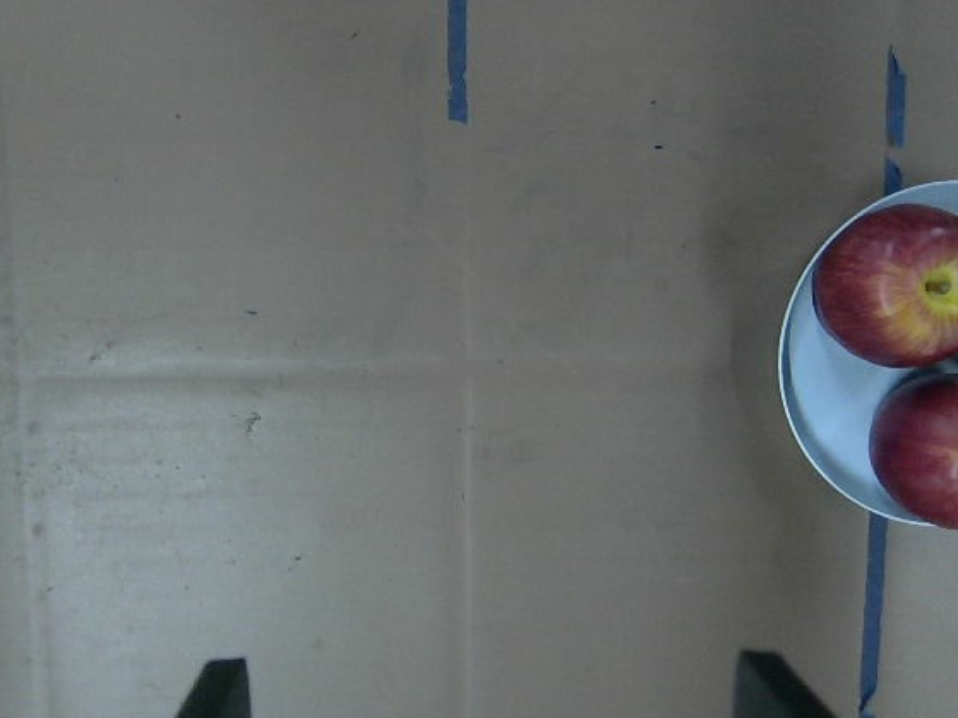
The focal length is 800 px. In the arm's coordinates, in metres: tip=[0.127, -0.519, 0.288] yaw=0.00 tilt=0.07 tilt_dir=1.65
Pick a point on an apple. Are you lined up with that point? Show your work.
Apple: pixel (895, 275)
Going straight down, the gripper lands at: (458, 478)
Gap right in the picture ≈ 0.199 m
Gap up in the picture ≈ 0.099 m
Picture right, in the arm's axes = (cos(yaw), sin(yaw)) = (cos(0.00), sin(0.00)) = (1.000, 0.000)
Picture up, in the arm's axes = (-sin(yaw), cos(yaw)) = (0.000, 1.000)
Move = gap right × picture right + gap up × picture up = 0.199 × (1.000, 0.000) + 0.099 × (0.000, 1.000) = (0.199, 0.099) m
Target = tip + move = (0.127, -0.519) + (0.199, 0.099) = (0.326, -0.420) m
Distance to move = √(0.199² + 0.099²) = 0.222 m
Lined up (within 0.02 m)? 0.222 ≥ 0.02, so no
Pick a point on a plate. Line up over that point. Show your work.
Plate: pixel (830, 388)
Going straight down, the gripper lands at: (458, 478)
Gap right in the picture ≈ 0.200 m
Gap up in the picture ≈ 0.046 m
Picture right, in the arm's axes = (cos(yaw), sin(yaw)) = (cos(0.00), sin(0.00)) = (1.000, 0.000)
Picture up, in the arm's axes = (-sin(yaw), cos(yaw)) = (0.000, 1.000)
Move = gap right × picture right + gap up × picture up = 0.200 × (1.000, 0.000) + 0.046 × (0.000, 1.000) = (0.200, 0.046) m
Target = tip + move = (0.127, -0.519) + (0.200, 0.046) = (0.327, -0.473) m
Distance to move = √(0.200² + 0.046²) = 0.205 m
Lined up before moving (within 0.02 m)? 0.205 ≥ 0.02, so no
